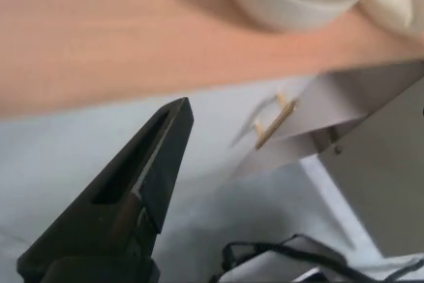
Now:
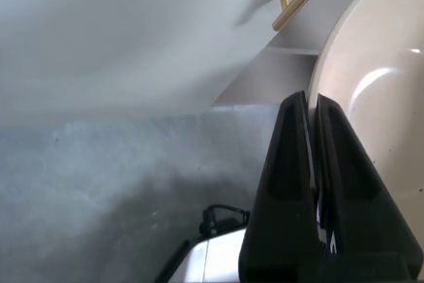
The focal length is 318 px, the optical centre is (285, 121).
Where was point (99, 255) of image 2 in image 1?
out of view
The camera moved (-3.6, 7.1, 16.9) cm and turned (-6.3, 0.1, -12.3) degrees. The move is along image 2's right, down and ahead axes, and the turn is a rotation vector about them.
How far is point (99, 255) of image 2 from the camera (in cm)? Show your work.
In image 1: out of view, so can't triangulate
Depth ≈ 65.5 cm
